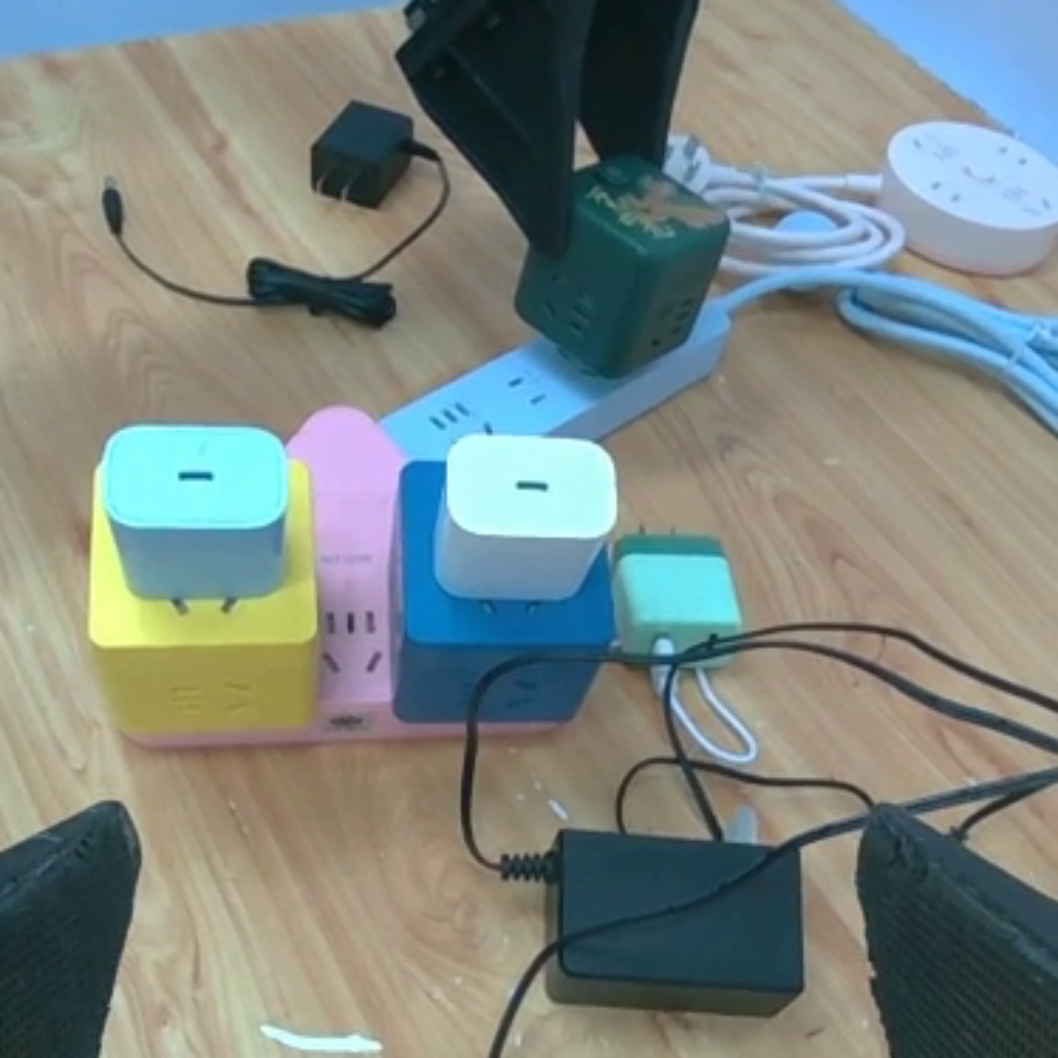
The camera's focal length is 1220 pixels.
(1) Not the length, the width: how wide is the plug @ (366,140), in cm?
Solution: 4.4 cm
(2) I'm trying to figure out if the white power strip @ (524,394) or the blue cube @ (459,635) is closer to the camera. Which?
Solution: the blue cube
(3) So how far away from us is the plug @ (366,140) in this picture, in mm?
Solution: 586 mm
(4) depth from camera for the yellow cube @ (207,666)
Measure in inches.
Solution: 12.9 in
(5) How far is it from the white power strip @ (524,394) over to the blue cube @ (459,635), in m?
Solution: 0.182 m
